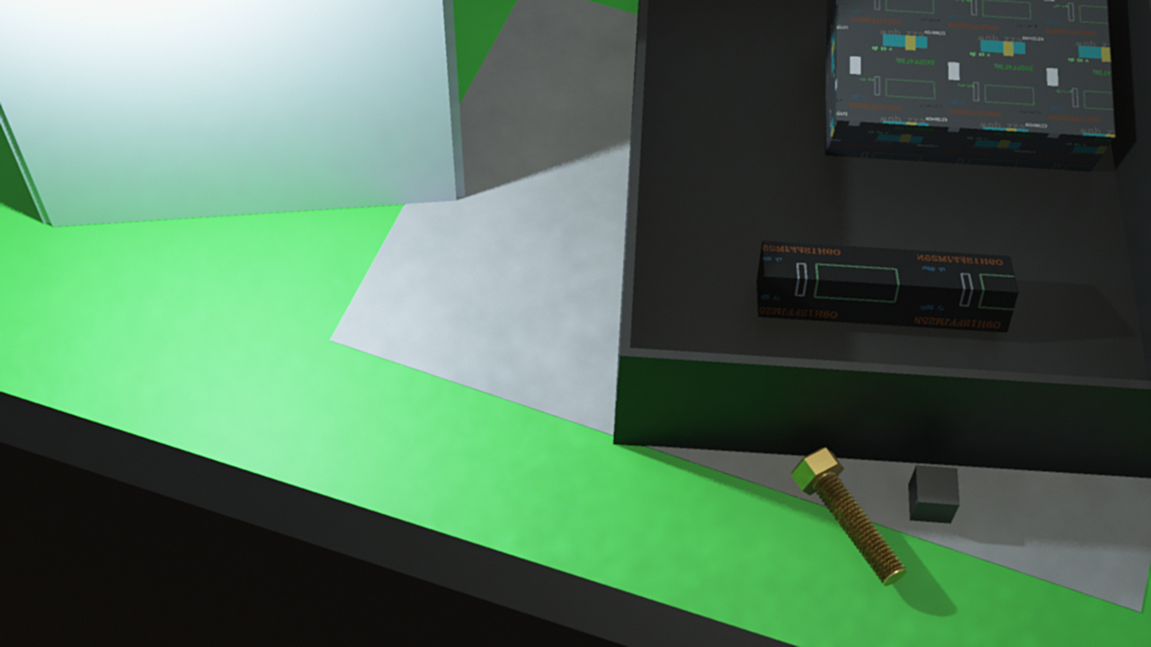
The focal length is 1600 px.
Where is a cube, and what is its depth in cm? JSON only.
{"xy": [933, 494], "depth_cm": 110.4}
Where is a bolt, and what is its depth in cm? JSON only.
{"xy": [847, 512], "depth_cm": 110.3}
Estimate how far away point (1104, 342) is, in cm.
120.8
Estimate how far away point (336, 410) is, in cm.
116.6
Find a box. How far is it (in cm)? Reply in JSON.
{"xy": [886, 287], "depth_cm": 117.5}
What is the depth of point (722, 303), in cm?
122.1
